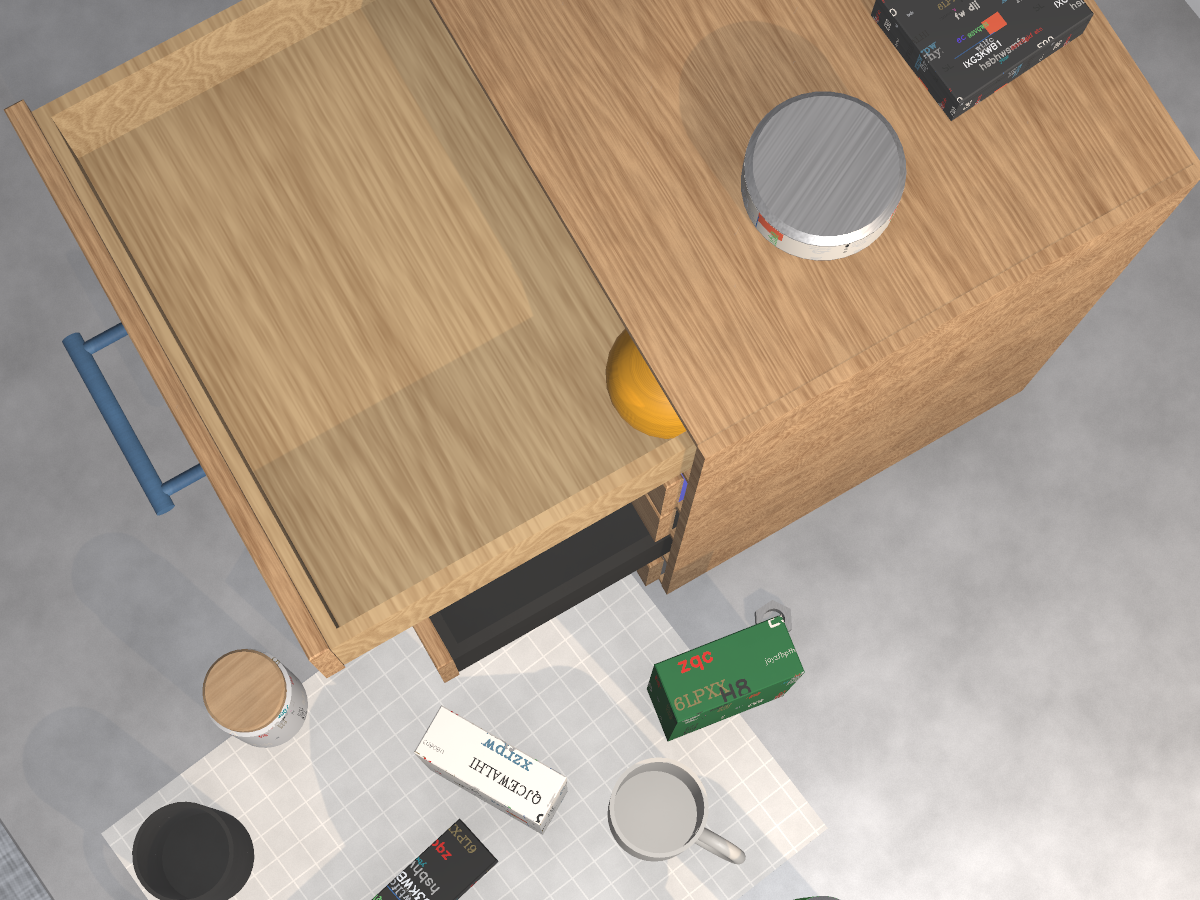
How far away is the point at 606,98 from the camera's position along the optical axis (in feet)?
4.07

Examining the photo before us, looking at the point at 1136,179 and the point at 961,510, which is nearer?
the point at 1136,179

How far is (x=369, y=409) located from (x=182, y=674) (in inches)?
18.04

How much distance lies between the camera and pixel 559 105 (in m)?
1.24

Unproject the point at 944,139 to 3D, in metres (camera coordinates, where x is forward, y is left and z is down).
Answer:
(1.239, -0.186, -0.168)

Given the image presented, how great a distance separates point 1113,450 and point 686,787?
0.41 meters

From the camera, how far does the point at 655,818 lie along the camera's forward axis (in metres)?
1.66

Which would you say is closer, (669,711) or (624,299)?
(624,299)

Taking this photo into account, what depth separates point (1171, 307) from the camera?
1.75 m

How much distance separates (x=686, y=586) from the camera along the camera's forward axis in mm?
1702

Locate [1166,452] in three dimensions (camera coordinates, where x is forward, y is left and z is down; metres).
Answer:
(1.726, -0.426, 0.002)

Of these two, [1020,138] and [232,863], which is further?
[232,863]

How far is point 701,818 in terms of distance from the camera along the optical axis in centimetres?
159.0

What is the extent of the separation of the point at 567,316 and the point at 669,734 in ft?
1.39

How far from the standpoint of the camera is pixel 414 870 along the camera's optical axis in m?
1.61

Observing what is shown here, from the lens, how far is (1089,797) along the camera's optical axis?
1.67m

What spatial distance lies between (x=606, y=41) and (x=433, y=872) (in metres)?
0.65
